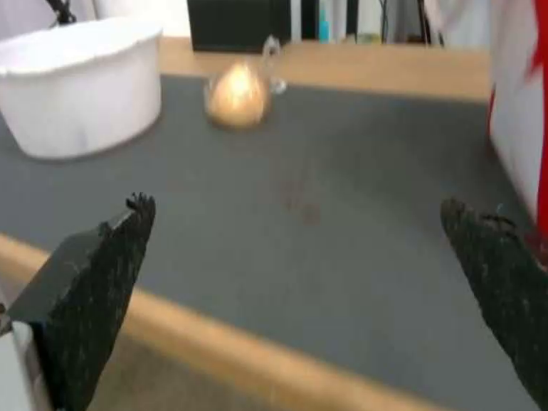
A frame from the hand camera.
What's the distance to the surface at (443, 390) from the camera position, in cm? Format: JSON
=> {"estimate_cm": 20.0}
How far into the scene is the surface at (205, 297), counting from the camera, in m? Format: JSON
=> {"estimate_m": 0.267}
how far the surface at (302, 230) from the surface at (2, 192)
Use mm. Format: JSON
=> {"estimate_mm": 361}
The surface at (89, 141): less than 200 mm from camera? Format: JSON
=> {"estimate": false}
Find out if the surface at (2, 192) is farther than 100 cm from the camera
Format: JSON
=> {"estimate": false}
